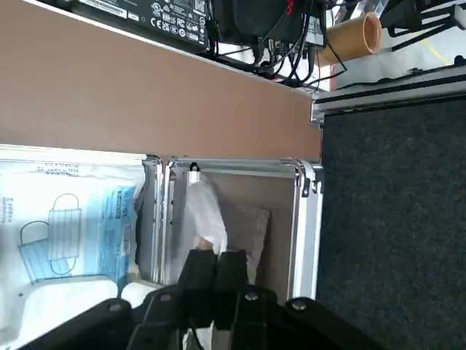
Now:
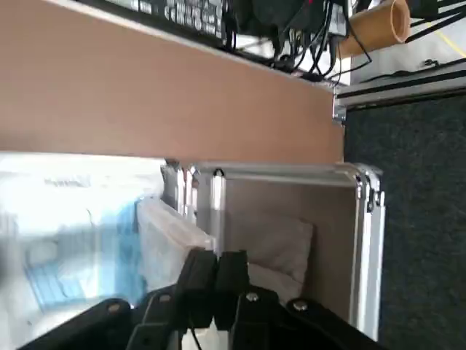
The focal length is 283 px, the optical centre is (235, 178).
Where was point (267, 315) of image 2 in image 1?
on the gripper
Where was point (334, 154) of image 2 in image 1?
[312, 154]
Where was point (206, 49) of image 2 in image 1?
[191, 55]
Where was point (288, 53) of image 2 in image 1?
[268, 60]
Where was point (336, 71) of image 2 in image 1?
[315, 78]
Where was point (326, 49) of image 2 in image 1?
[305, 58]
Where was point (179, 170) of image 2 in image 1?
[158, 163]
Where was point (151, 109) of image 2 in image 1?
[136, 109]
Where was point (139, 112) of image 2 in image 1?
[126, 112]
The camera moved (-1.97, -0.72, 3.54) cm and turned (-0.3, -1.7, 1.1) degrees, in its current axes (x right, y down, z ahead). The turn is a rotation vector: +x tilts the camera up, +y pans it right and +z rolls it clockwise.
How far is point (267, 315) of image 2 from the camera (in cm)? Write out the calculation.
Same point in image 1: it moves with the camera, so can't triangulate
Estimated depth: about 9.3 cm
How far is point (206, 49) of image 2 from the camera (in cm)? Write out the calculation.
Same point in image 1: (191, 55)
Lens distortion: small
Without the rotation = (191, 55) rotated by (0.3, 1.7, -1.1) degrees = (197, 55)
Disparity in x = 197 - 206 = -9 px, too small to triangulate
Estimated depth: about 40.9 cm
